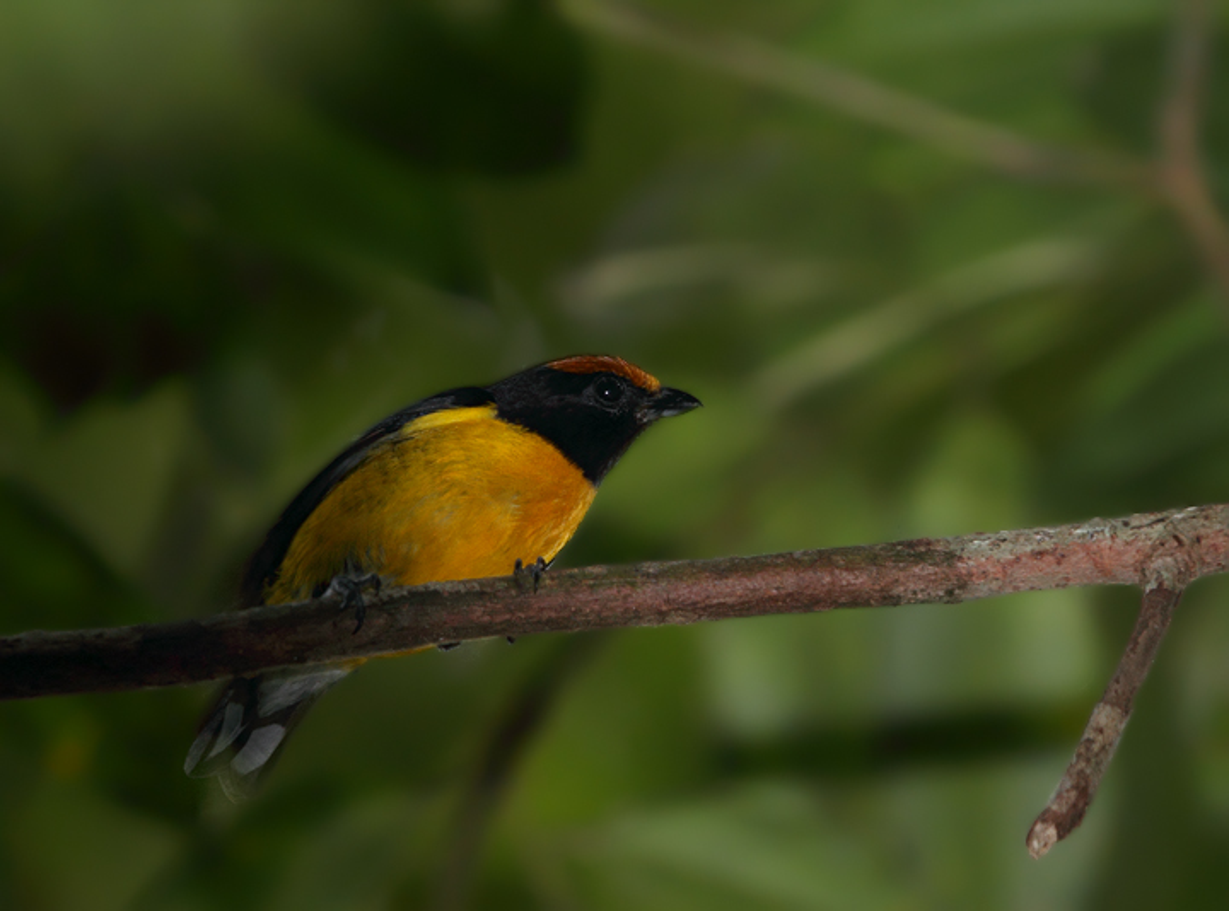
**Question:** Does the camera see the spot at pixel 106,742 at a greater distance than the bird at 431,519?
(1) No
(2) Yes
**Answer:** 2

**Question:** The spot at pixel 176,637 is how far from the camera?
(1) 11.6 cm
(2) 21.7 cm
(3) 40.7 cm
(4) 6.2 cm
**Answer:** 2

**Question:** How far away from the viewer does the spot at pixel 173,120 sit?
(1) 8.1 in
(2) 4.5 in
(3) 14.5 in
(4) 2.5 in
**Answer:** 3

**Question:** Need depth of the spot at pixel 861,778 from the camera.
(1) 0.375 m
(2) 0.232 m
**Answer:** 1

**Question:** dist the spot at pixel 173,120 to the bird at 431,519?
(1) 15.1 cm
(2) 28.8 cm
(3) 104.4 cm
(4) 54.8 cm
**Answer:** 1

